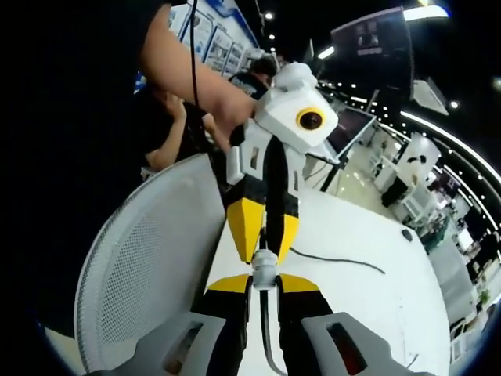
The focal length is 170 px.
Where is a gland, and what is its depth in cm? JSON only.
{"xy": [264, 271], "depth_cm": 10.9}
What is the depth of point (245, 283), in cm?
8.9
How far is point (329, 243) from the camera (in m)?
0.446
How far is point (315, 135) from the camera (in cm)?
15.6
